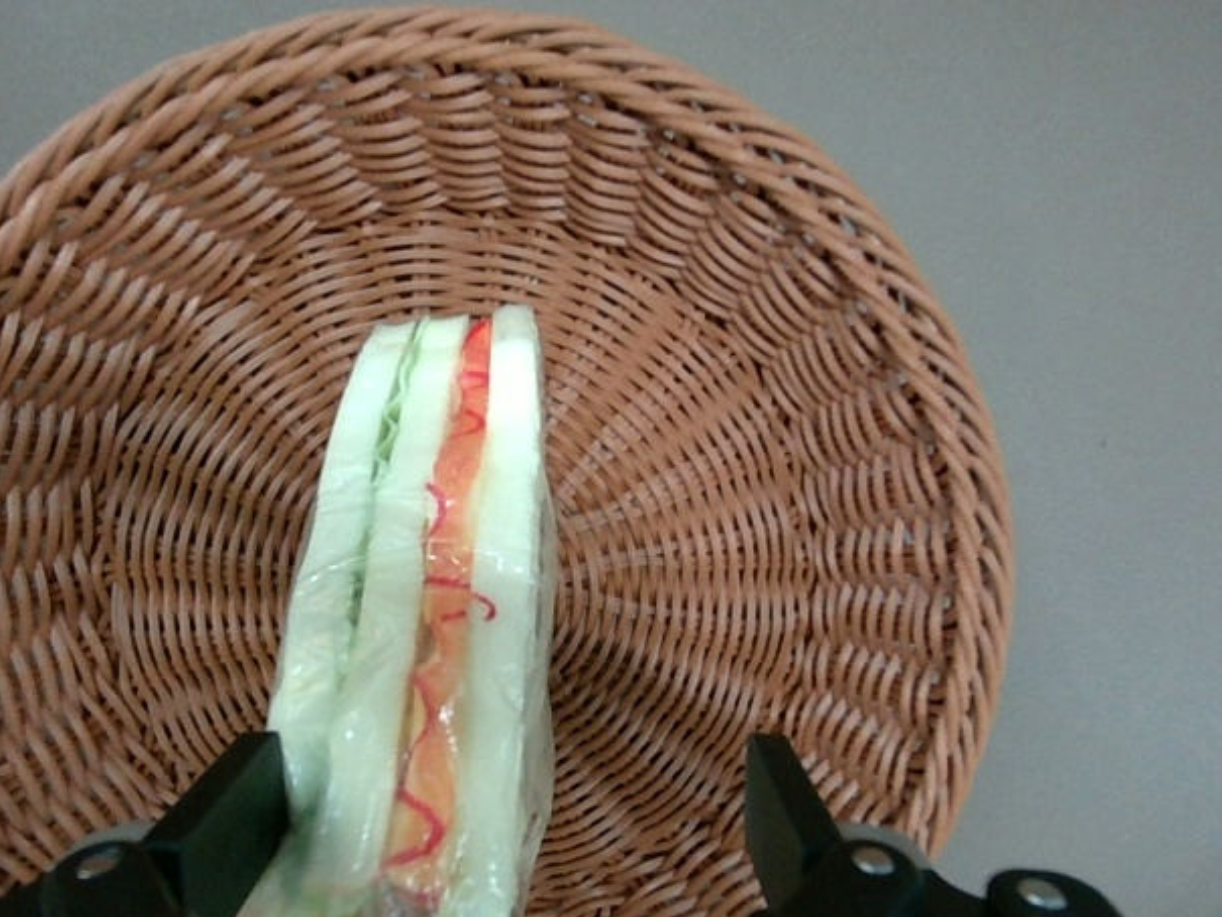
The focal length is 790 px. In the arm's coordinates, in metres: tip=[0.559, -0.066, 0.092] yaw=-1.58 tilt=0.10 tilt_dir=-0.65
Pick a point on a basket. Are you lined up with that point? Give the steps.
Basket: at (778, 404)
Spot straight below the gripper: (523, 746)
Offset right in the image ~ 0.078 m
Offset up in the image ~ 0.073 m
Image right, in the arm's axes = (cos(yaw), sin(yaw)) = (cos(-1.58), sin(-1.58)) = (-0.009, -1.000)
Image up, in the arm's axes = (-sin(yaw), cos(yaw)) = (1.000, -0.009)
Move = offset right * image right + offset up * image up = 0.078 * (-0.009, -1.000) + 0.073 * (1.000, -0.009) = (0.072, -0.079) m
New position = tip + move = (0.559, -0.066) + (0.072, -0.079) = (0.631, -0.145) m
Distance to move = sqrt(0.072**2 + (-0.079)**2) = 0.107 m
Lined up (within 0.02 m)? 0.107 >= 0.02, so no
